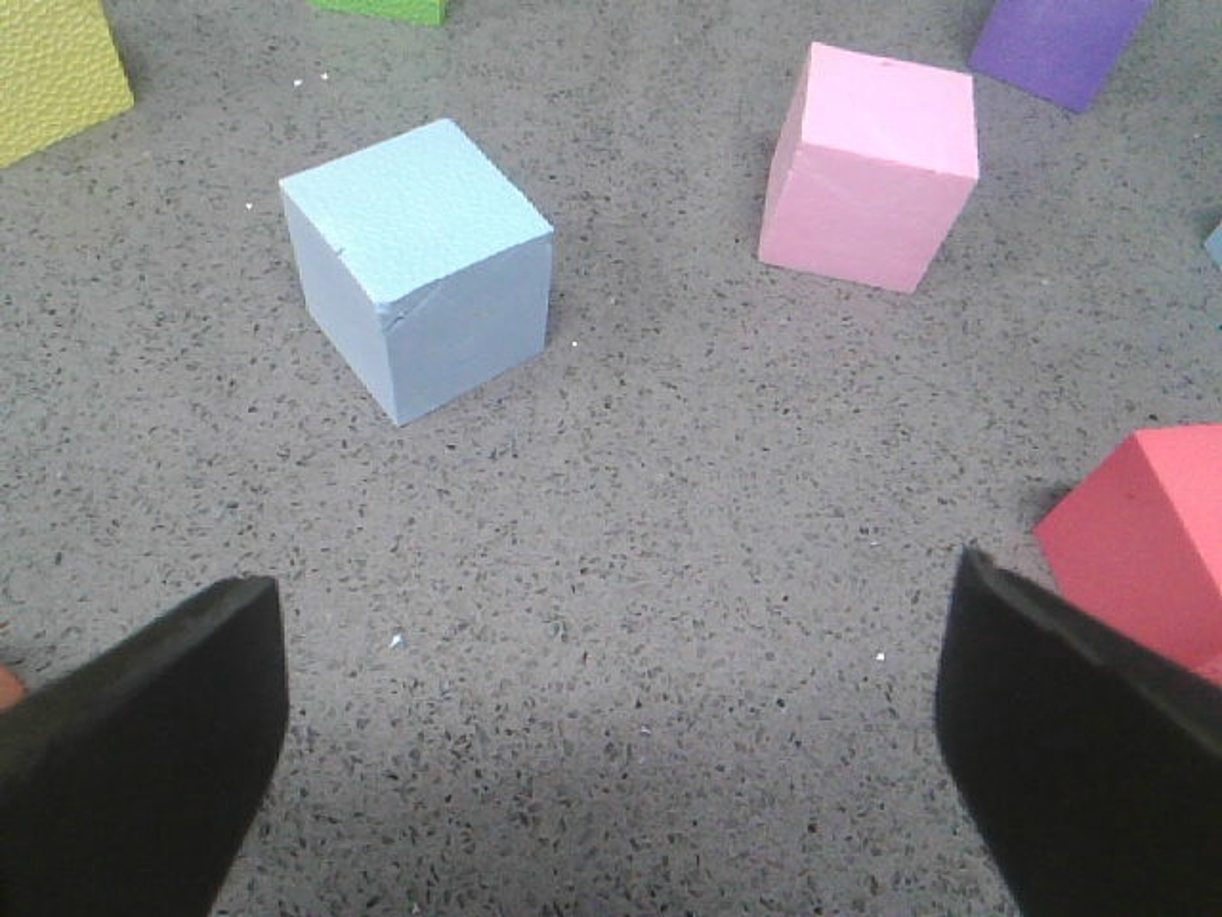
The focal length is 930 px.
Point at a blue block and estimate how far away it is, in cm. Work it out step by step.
Location: (422, 253)
Opposite edges: (370, 148), (486, 379)
Size in the image = sqrt((486 - 370)^2 + (379 - 148)^2) = 258 px
Physical size: about 8.1 cm
Distance = focal length * physical size / size in the image = 930 * 8.1 / 258 = 29.2 cm
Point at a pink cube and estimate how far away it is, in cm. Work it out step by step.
Location: (875, 167)
Opposite edges: (852, 279), (897, 62)
Size in the image = sqrt((897 - 852)^2 + (279 - 62)^2) = 222 px
Physical size: about 8.0 cm
Distance = focal length * physical size / size in the image = 930 * 8.0 / 222 = 33.5 cm
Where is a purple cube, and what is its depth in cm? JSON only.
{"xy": [1054, 48], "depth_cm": 43.5}
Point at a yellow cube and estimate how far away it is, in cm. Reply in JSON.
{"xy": [62, 71], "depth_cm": 34.6}
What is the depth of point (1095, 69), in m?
0.43
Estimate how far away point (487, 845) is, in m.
0.24
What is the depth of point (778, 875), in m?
0.24
